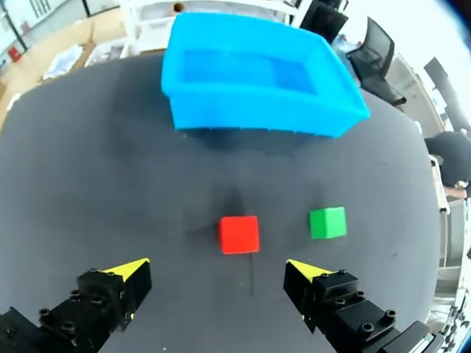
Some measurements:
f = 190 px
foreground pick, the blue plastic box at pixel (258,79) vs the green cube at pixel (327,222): the green cube
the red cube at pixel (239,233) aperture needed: 0.033 metres
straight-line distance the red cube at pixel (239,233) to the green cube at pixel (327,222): 0.091 metres
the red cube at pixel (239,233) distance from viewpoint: 0.146 metres
